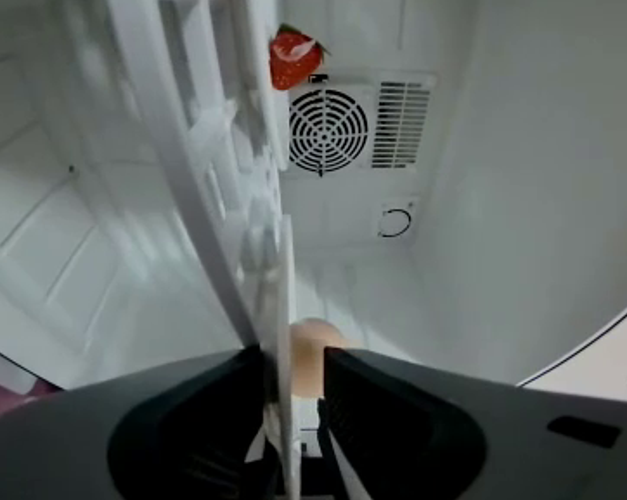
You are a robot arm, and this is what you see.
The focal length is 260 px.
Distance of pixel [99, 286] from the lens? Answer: ~238 millimeters
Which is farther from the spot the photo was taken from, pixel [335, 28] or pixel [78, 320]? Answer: Pixel [78, 320]
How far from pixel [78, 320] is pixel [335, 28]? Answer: ~354 millimeters
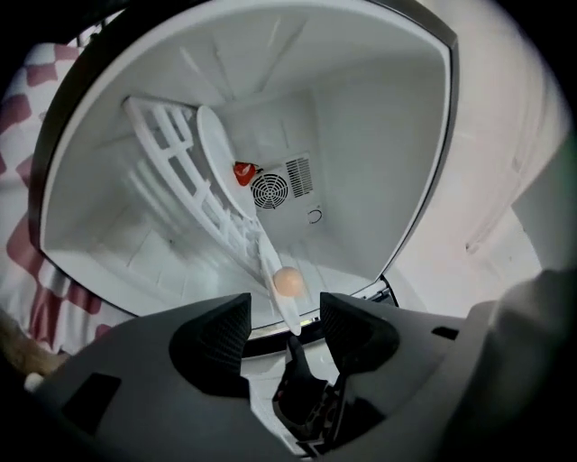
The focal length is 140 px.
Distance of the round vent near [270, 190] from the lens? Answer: ~271 millimeters
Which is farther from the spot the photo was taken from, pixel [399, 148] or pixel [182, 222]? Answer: Pixel [182, 222]
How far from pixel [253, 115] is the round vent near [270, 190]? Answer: ~141 millimeters
